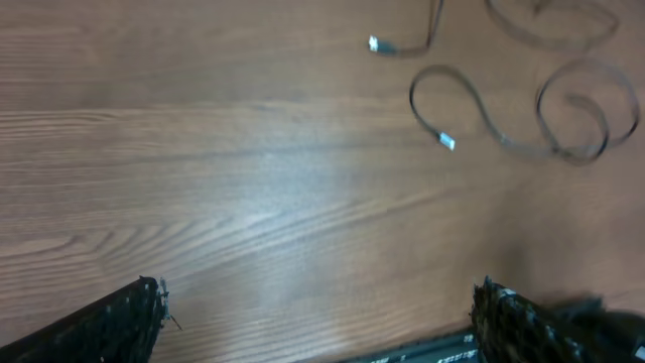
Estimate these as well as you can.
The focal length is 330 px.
Work out whether pixel <267, 330> or pixel <424, 202> is the more distant one.
pixel <424, 202>
Can you measure pixel <255, 249> to pixel <16, 148> (millimeters)? Just the number.
312
Under 200 mm from the camera, pixel <65, 25>?
Nope.
is the camera less than 310 mm away from pixel <118, 44>
Nope.
In this picture, how far from the camera is pixel <255, 249> (millimeters)? Just the number.
433
Between pixel <118, 44> and pixel <239, 124>, how far is it (millimeters)? Just the number.
198
Guess how far pixel <239, 124> is from the lens. (Unit: millimeters) Just the number.
466
How far is pixel <16, 148> from where the picture was taken (millimeters)? Just the number.
392
